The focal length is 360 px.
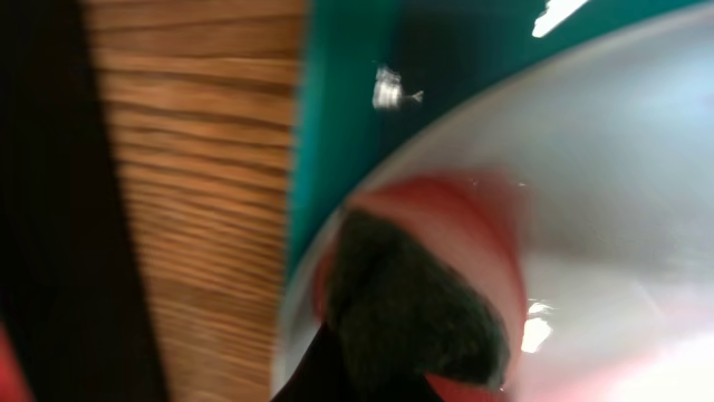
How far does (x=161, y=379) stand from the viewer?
0.141m

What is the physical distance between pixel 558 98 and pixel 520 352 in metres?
0.062

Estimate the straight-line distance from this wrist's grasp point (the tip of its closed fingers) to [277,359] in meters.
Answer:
0.044

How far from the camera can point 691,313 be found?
0.258ft

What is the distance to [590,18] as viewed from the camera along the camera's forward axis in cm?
6.8

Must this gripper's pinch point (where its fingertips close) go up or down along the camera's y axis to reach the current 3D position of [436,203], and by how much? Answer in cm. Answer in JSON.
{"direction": "up", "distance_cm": 3.3}

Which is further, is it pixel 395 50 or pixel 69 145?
pixel 69 145

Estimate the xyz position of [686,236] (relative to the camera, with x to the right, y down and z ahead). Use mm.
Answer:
(68, 7, 74)

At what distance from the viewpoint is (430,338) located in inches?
2.86

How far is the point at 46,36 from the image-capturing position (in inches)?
3.70

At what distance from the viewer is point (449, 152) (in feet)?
0.276

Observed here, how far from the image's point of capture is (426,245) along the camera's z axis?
7.9 centimetres

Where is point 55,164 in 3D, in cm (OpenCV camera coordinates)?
(-9.0, -1.1, 10.7)

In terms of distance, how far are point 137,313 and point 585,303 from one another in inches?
5.47

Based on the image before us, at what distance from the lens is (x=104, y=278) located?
12.1cm

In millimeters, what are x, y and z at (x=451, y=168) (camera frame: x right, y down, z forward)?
(22, -8, 85)

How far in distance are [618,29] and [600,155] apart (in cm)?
2.4

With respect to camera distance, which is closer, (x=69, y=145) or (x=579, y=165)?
(x=579, y=165)

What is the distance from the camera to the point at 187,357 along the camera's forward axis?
0.135 meters

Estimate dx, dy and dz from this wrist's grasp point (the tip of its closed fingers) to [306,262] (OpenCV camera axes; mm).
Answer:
(-14, -16, 8)

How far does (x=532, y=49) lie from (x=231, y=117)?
0.073 metres

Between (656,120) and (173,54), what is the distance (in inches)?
4.33

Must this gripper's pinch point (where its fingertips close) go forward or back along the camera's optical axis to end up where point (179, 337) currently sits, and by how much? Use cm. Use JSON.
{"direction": "forward", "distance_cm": 3.7}

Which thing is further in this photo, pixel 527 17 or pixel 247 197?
pixel 247 197

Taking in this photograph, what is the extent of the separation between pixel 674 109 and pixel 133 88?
0.127 meters
